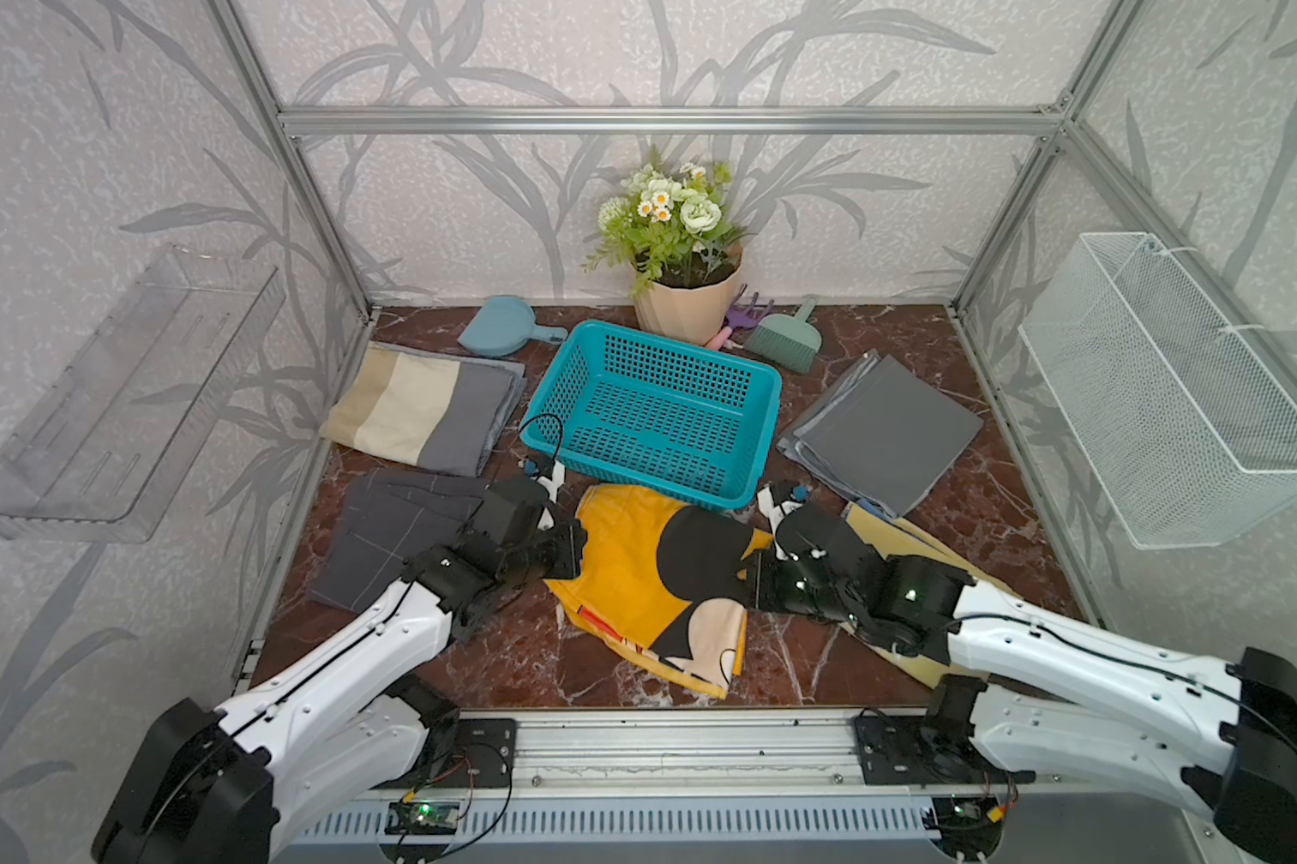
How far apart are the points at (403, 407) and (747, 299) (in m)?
0.671
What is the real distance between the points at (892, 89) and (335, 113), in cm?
84.9
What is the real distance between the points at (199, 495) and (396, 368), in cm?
34.8
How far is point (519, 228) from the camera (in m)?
1.151
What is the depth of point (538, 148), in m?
1.025
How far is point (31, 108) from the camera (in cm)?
59.6
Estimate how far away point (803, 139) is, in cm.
102.6
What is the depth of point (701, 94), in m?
0.962
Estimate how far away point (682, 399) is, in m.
1.076
